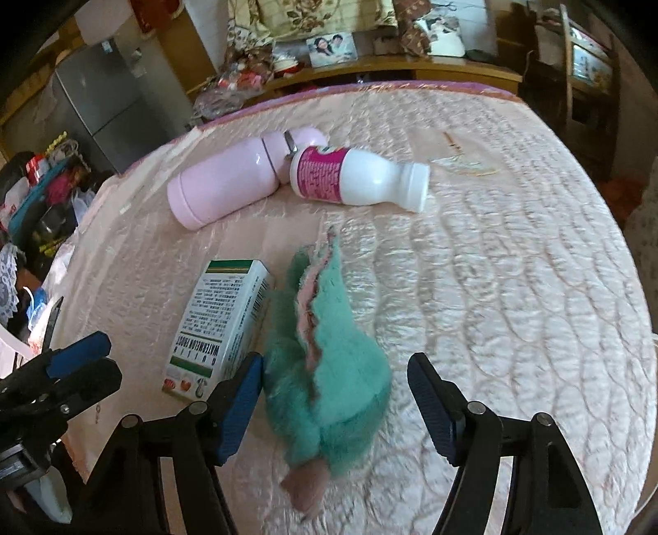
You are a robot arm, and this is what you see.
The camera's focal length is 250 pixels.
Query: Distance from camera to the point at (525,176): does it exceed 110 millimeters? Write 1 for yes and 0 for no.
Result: 1
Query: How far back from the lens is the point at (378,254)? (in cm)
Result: 17.5 centimeters.
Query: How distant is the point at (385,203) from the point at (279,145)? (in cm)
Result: 11.2 centimeters.
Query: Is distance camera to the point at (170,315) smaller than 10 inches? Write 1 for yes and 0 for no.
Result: 1
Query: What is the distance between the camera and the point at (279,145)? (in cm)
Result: 20.2 centimeters.
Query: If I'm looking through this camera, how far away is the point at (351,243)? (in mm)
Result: 186 millimeters.
